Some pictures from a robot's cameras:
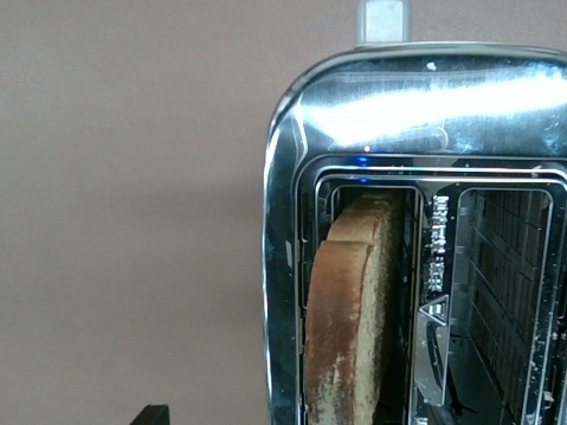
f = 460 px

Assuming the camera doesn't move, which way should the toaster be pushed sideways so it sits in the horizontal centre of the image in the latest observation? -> left
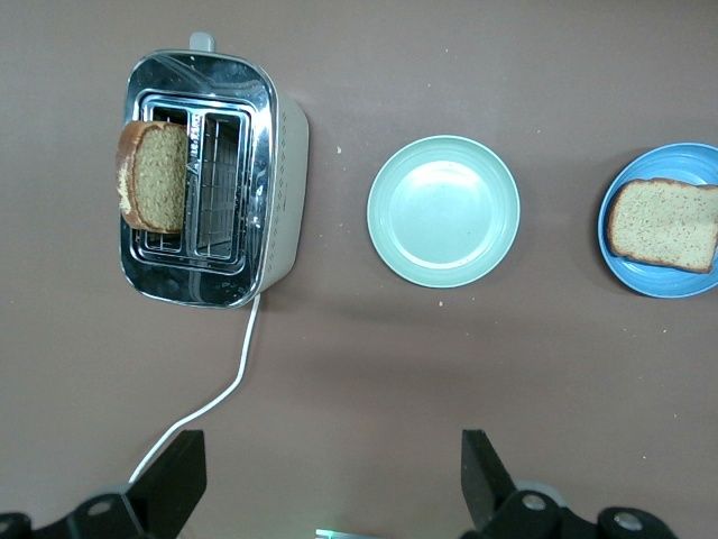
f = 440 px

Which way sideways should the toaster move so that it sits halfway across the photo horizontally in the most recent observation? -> right
